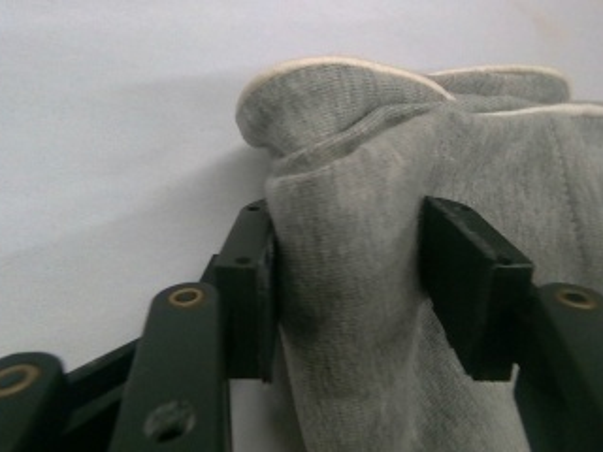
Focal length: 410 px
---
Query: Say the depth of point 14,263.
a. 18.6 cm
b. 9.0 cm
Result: b.
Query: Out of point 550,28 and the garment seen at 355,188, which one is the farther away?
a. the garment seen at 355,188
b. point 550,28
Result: b.
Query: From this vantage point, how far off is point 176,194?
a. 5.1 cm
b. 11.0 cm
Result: b.
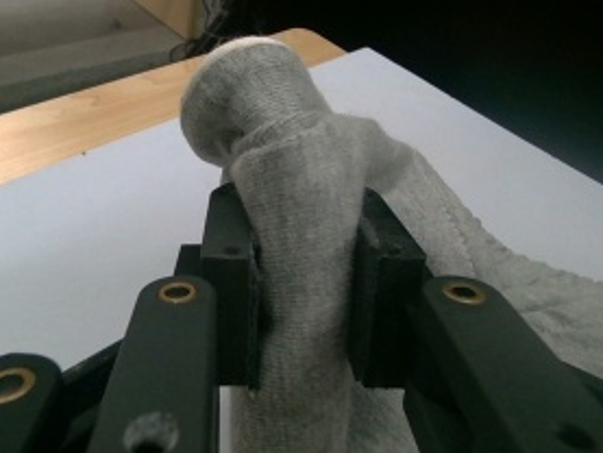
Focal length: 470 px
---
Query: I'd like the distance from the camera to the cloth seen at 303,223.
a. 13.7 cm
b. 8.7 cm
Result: b.
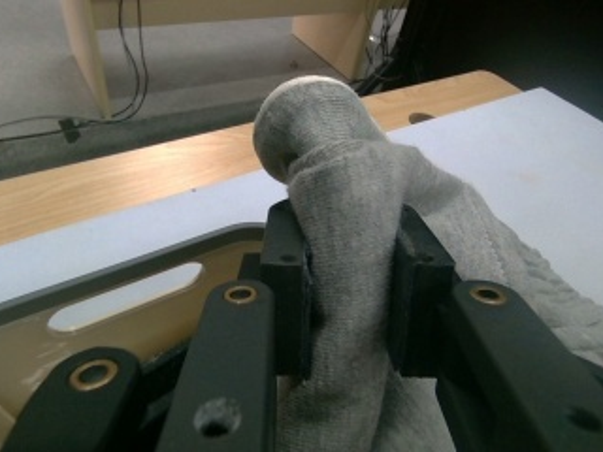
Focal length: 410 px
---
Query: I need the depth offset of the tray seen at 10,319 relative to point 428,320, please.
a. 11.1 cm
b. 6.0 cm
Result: a.
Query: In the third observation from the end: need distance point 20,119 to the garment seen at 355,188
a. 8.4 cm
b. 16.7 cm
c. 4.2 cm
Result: a.
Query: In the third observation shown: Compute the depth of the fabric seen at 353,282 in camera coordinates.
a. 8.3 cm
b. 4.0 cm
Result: a.
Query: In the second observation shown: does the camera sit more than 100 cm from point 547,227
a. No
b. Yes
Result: a.
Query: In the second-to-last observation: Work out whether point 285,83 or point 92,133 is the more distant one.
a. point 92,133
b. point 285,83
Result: a.
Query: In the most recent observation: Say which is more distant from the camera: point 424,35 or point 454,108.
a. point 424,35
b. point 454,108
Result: a.
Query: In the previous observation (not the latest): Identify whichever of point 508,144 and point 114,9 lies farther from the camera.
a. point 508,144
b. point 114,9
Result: b.
